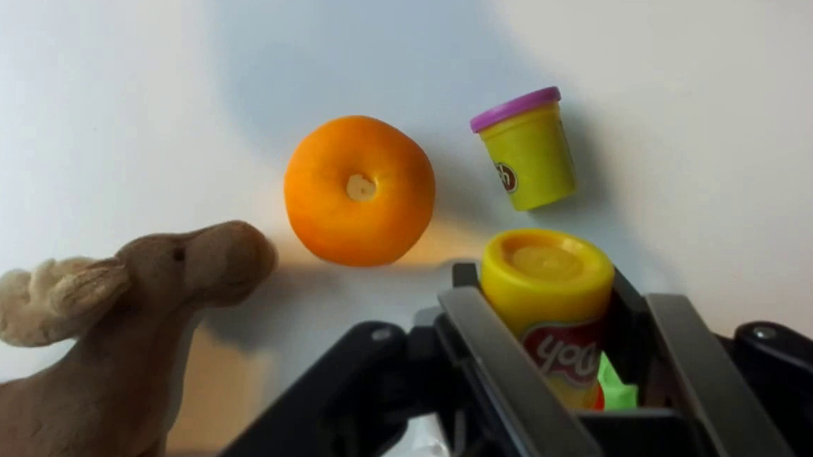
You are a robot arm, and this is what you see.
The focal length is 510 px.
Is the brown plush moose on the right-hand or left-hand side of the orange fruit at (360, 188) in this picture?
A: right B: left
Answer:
B
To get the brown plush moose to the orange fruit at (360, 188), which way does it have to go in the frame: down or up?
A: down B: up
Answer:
B
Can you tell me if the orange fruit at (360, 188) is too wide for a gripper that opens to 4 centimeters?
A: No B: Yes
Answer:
B
